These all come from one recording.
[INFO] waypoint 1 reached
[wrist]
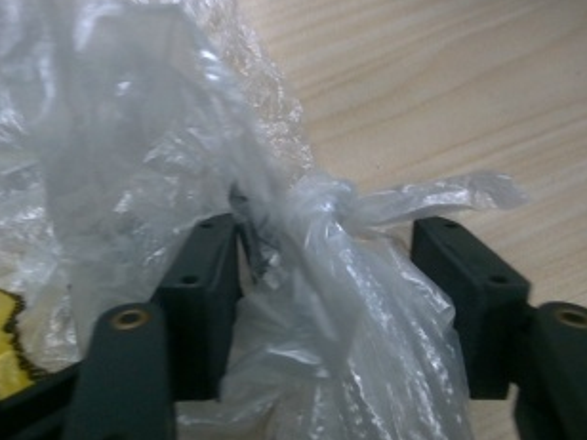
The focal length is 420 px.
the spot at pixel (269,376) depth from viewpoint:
90 millimetres
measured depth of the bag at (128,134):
123 millimetres
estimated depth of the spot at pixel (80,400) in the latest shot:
52 millimetres
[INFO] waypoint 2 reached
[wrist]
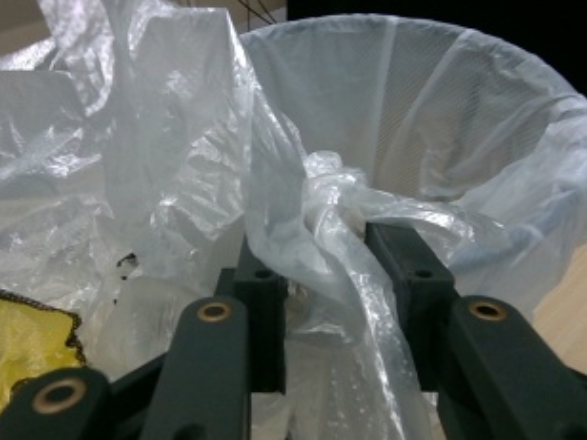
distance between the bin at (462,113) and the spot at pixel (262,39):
156 millimetres
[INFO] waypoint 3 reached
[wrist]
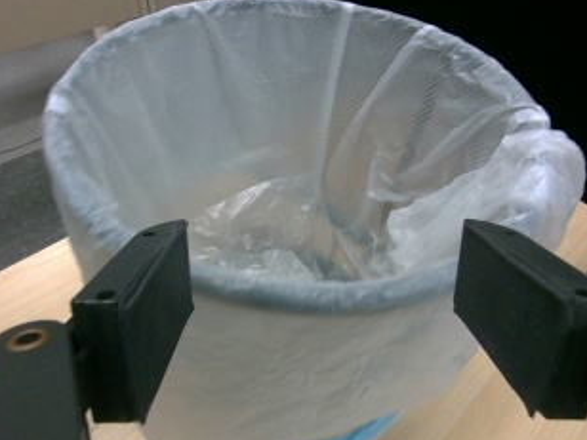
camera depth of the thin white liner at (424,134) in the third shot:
283 millimetres
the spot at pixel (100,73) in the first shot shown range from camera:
133 millimetres
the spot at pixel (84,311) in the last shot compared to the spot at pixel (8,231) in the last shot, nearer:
the spot at pixel (84,311) in the last shot
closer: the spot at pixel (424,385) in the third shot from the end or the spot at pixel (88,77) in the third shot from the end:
the spot at pixel (424,385) in the third shot from the end
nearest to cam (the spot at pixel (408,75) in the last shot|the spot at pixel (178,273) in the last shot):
the spot at pixel (178,273) in the last shot
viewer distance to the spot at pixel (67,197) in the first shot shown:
115 millimetres
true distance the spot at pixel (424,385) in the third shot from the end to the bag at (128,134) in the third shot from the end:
103 millimetres
